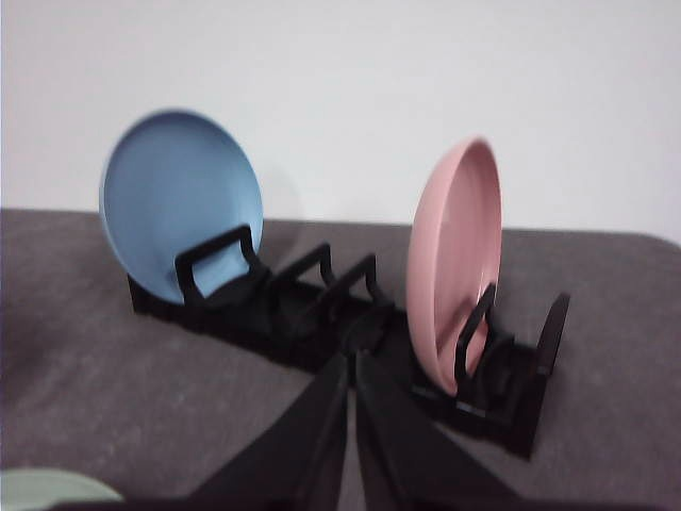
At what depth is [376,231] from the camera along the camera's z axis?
732 millimetres

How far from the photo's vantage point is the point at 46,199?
78.7cm

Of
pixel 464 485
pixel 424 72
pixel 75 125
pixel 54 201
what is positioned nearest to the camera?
pixel 464 485

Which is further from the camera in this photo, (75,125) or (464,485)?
(75,125)

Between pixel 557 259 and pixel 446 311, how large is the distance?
310mm

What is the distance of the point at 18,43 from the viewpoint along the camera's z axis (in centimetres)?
68.9

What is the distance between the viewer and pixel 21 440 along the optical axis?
1.140 feet

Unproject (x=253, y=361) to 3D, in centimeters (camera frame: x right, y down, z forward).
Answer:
(-8.7, 9.7, 43.6)

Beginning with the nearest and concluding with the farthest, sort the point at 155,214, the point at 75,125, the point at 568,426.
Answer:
the point at 568,426
the point at 155,214
the point at 75,125

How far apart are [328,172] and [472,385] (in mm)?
455

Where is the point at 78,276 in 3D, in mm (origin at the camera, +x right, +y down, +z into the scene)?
(-325, 26, 579)

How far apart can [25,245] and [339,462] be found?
709 millimetres

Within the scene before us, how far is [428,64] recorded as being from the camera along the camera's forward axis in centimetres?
67.0

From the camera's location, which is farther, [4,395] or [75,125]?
[75,125]

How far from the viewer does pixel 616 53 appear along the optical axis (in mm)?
649

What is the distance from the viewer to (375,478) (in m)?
0.09

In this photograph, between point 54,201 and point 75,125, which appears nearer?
point 75,125

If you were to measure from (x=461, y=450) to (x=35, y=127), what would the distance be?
33.78 inches

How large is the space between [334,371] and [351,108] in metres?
0.63

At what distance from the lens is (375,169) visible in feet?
2.41

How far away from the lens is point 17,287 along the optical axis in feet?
1.80

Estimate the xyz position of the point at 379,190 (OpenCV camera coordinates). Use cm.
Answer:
(4.6, -10.0, 74.6)

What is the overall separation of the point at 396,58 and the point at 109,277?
0.47 m
